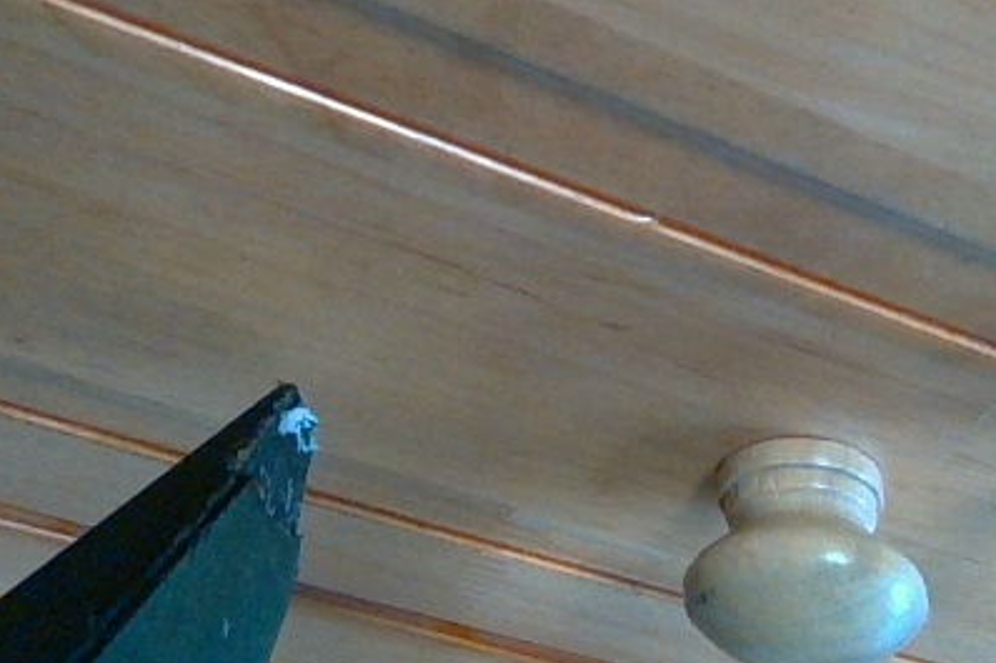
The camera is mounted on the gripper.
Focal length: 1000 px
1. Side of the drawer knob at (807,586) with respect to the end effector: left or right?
right
